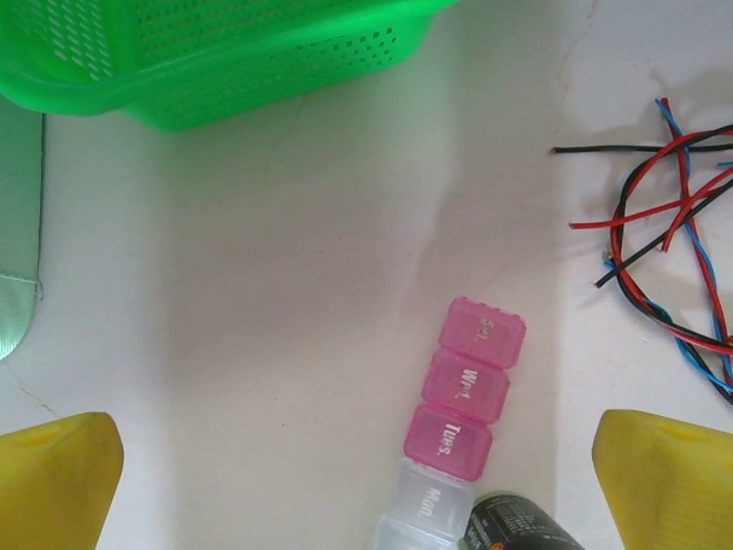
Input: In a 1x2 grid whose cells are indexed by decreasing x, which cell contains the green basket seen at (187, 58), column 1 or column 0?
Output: Column 1.
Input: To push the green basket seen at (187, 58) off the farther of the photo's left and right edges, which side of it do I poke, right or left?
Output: Left.
